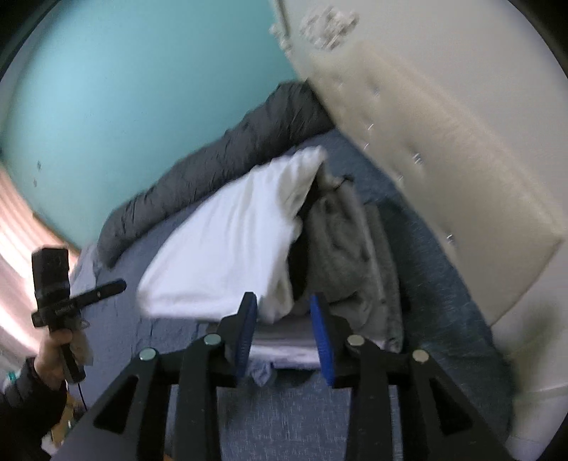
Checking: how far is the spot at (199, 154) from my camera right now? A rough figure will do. Maybe 102 centimeters.
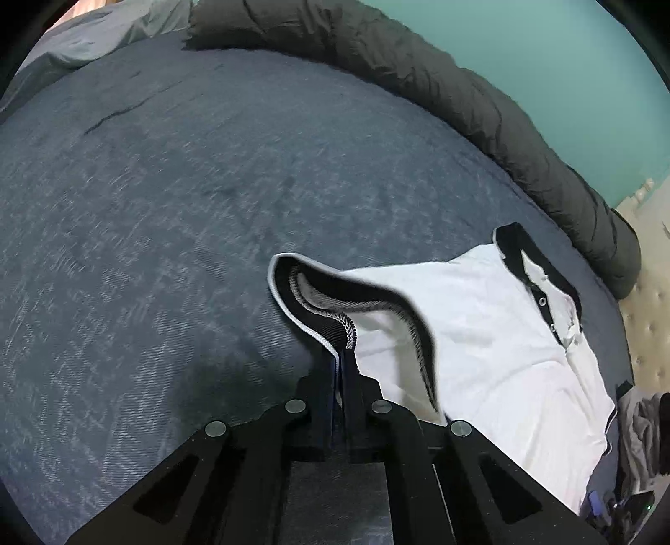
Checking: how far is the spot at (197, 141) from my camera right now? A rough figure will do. Maybe 19 centimeters.
